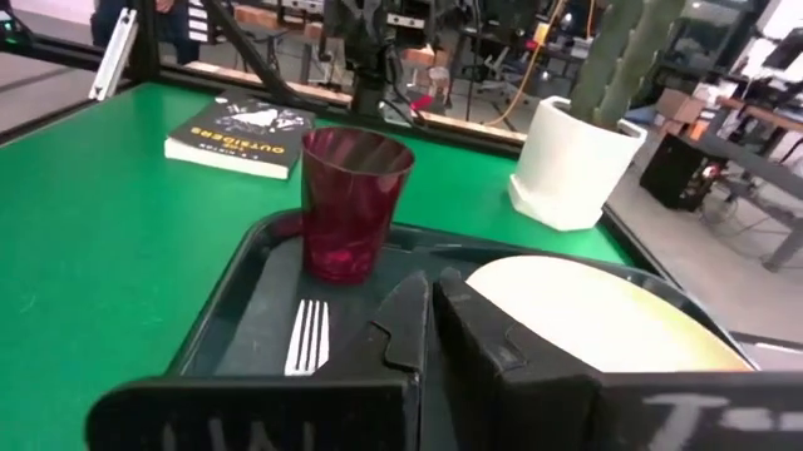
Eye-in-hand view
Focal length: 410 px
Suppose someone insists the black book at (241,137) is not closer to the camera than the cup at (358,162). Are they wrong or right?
right
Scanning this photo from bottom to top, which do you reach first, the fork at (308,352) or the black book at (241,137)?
the fork
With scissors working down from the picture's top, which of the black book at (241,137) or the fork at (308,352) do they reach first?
the black book
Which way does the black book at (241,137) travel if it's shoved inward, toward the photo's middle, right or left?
right
